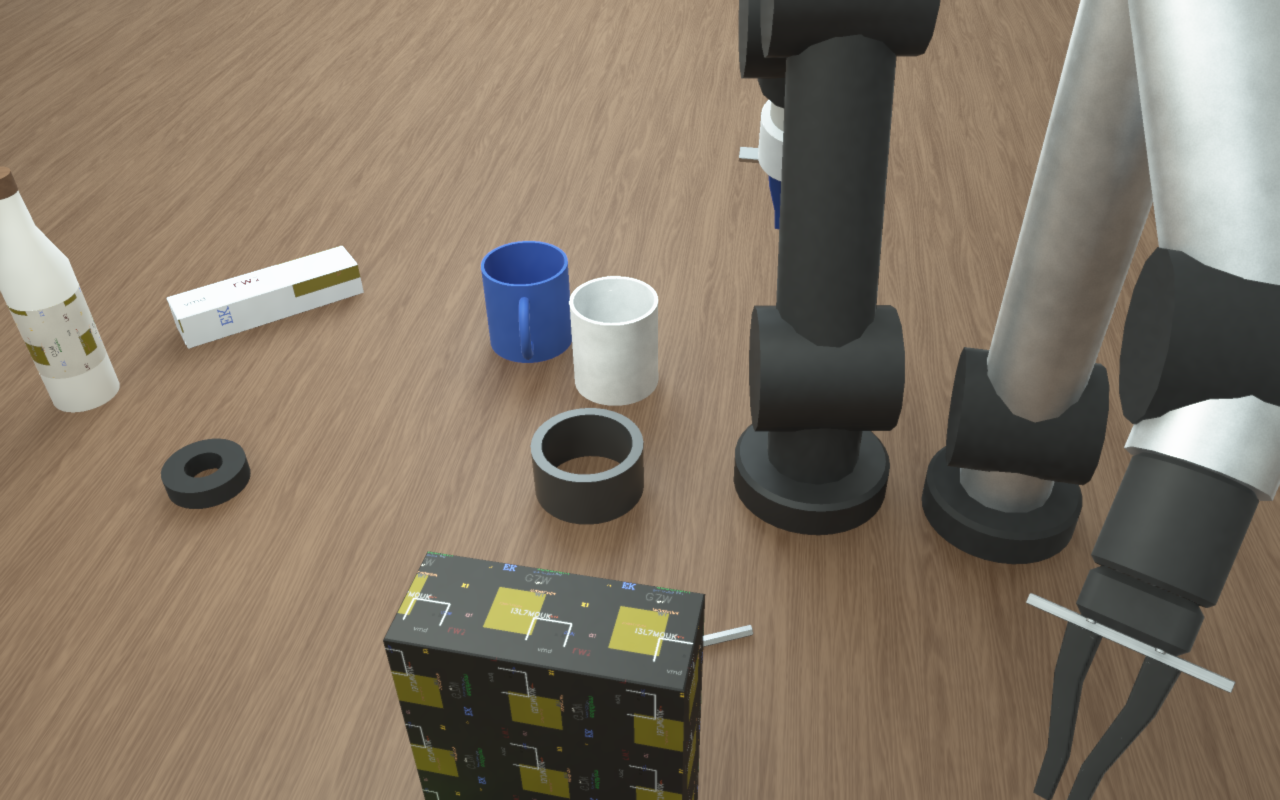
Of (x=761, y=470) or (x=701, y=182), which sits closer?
(x=761, y=470)

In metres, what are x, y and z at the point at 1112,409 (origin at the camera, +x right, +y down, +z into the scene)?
(0.438, 0.009, 0.970)

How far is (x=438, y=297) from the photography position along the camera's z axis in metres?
1.14

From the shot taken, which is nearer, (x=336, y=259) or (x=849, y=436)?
(x=849, y=436)

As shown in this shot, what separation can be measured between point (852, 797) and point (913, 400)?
42.2 cm

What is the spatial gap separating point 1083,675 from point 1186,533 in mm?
91

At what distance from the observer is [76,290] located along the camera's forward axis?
942 mm

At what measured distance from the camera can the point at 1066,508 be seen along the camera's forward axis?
2.693ft

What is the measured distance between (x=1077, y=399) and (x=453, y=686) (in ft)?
1.60

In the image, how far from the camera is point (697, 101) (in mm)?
1537

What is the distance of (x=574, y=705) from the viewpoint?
1.675ft

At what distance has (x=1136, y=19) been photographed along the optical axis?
1.752ft

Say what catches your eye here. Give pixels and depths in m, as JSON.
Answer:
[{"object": "mug", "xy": [615, 348], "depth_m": 0.944}]

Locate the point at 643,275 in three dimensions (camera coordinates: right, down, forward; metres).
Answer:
(0.004, -0.139, 1.164)

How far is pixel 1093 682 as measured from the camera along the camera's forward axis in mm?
736

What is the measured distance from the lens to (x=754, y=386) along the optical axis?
821 millimetres

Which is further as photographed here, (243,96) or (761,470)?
(243,96)

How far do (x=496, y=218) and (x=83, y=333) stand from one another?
0.49m
